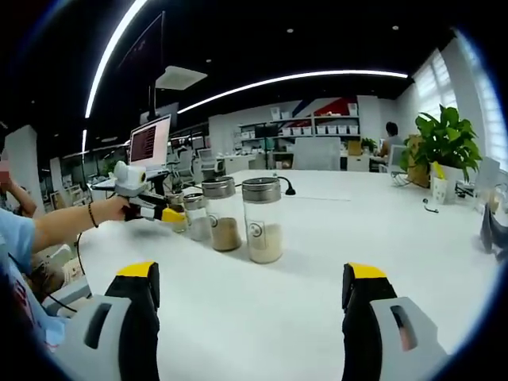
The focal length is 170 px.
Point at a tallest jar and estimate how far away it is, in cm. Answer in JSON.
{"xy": [219, 188], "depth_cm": 25.0}
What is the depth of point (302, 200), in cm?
50.9
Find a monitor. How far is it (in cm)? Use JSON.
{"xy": [148, 138], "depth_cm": 66.2}
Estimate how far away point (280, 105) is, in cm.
502.5
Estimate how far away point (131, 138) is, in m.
0.721
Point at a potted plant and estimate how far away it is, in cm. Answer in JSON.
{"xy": [367, 143], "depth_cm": 242.5}
